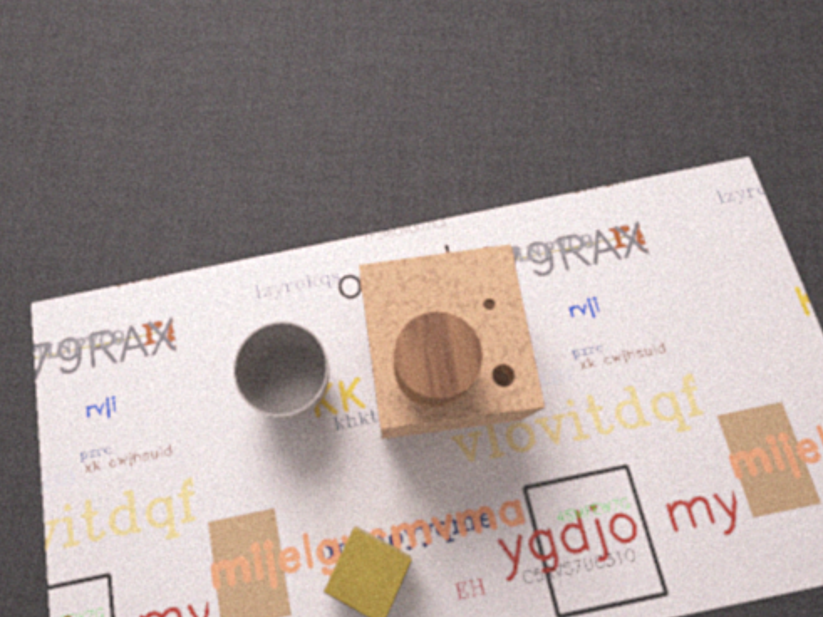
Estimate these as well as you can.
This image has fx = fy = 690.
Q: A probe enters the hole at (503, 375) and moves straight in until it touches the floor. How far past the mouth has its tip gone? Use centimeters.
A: 2.1
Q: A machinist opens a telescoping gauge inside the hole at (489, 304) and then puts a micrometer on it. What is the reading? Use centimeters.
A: 0.7
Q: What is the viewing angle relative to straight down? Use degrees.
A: 15
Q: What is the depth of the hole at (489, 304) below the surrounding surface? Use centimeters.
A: 0.6
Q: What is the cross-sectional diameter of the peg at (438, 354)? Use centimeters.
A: 4.6
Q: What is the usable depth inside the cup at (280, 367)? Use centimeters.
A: 4.3
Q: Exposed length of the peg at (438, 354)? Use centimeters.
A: 4.0
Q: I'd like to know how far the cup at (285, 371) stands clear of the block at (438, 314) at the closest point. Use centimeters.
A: 2.6
